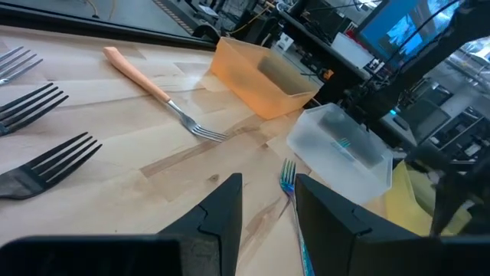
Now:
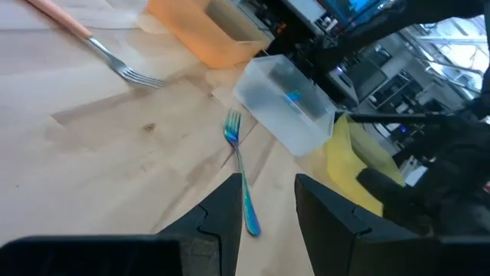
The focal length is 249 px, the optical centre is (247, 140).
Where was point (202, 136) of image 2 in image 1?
[259, 186]
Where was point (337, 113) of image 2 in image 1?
[395, 160]
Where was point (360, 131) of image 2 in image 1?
[423, 179]
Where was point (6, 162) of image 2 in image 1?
[108, 210]
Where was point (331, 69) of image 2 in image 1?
[384, 113]
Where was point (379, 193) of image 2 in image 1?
hidden
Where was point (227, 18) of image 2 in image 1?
[277, 72]
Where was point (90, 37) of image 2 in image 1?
[169, 101]
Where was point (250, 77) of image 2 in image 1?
[302, 126]
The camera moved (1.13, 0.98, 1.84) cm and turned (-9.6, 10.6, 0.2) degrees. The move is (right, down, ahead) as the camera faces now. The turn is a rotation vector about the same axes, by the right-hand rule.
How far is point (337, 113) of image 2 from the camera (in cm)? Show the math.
Same point in image 1: (395, 160)
Lens distortion: small
Without the rotation = (395, 160) rotated by (9.6, -10.6, -0.2) degrees = (338, 118)
Parallax in y = 118 − 113 = 5 px, too small to triangulate
Estimated depth ≈ 66.1 cm
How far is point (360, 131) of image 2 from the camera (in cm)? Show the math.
Same point in image 1: (423, 179)
Lens distortion: small
Without the rotation = (423, 179) rotated by (9.6, -10.6, -0.2) degrees = (360, 135)
Parallax in y = 135 − 131 = 4 px, too small to triangulate
Estimated depth ≈ 65.4 cm
